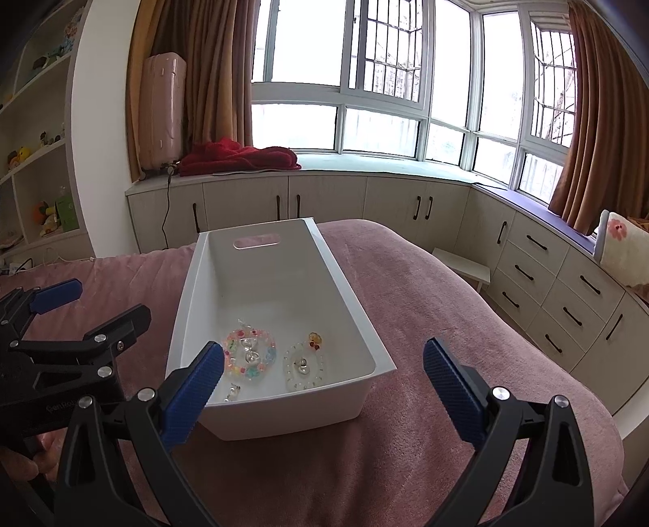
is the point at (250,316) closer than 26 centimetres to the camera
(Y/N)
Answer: N.
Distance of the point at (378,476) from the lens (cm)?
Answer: Approximately 16.1 centimetres.
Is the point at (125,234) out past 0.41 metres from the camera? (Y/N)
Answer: Y.
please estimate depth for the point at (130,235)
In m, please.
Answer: Approximately 0.821 metres.
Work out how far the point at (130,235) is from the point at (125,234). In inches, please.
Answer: Approximately 2.0 inches.
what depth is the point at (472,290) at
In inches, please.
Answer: Approximately 14.4 inches.
